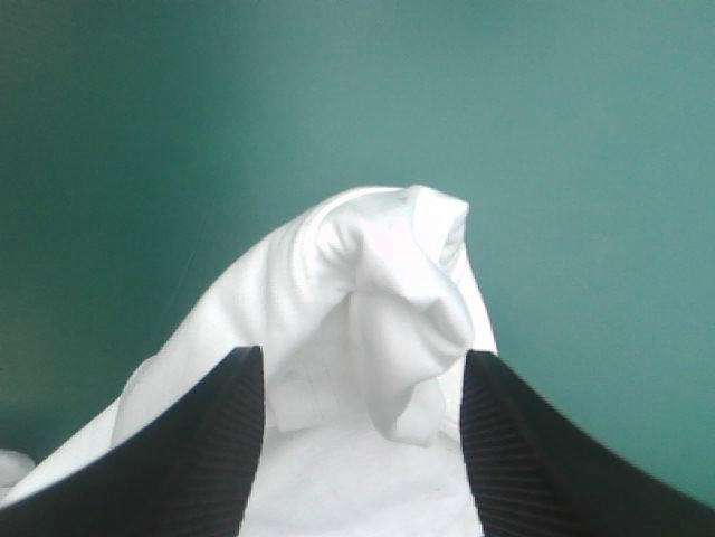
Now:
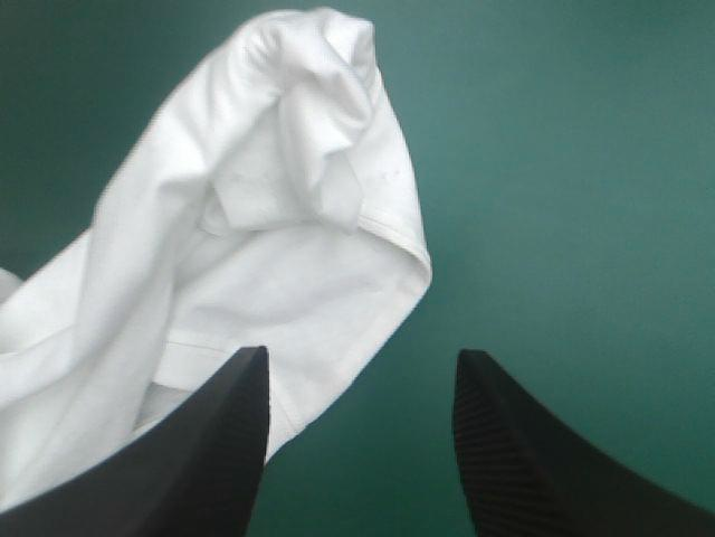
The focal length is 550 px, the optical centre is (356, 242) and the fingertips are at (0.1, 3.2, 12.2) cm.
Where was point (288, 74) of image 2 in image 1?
[370, 284]
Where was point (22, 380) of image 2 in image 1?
out of view
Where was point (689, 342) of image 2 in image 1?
out of view
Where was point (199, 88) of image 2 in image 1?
[253, 279]
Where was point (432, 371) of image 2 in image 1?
out of view
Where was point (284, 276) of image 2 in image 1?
[337, 478]
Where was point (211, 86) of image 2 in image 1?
[269, 280]
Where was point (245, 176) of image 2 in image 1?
[301, 372]
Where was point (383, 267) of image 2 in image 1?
[458, 469]
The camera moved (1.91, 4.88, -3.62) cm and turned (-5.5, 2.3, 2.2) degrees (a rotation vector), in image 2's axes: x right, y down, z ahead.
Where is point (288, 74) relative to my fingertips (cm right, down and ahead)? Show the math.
Match in image 1: (370, 284)
Lens distortion: small
Without the rotation = (370, 284) rotated by (5.5, -2.3, -2.2) degrees = (348, 231)
Shift in y = 231 - 74 = 157 px
Pixels from centre = 231 - 242 = -11 px
Depth = (focal length × move down - pixels from centre × move ahead) / shift = (550 × 4.88 - (-11) × (-3.62)) / 157 = (2684 - 39.82) / 157 = 2644.18 / 157 = 16.8 cm
Right of the camera = (x - centre x) × depth / focal length = (288 - 356) × 16.8 / 550 = -2.1 cm
Down from the camera = (y - centre y) × depth / focal length = (74 - 242) × 16.8 / 550 = -5.1 cm
Offset = (right, down, depth) - fingertips = (-2.1, -5.1, 16.8) - (0.1, 3.2, 12.2) = (-2.2, -8.3, 4.6) cm
If I closed now, would that point be between the fingertips? no
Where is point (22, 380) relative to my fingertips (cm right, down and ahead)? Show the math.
Match in image 1: out of view, so can't triangulate
Estimated depth ≈ 23.9 cm
Right of the camera ≈ -14.3 cm
Down from the camera ≈ 5.9 cm
Offset = (right, down, depth) - fingertips = (-14.3, 5.9, 23.9) - (0.1, 3.2, 12.2) = (-14.4, 2.7, 11.7) cm
If I closed now, would that point be between the fingertips? no
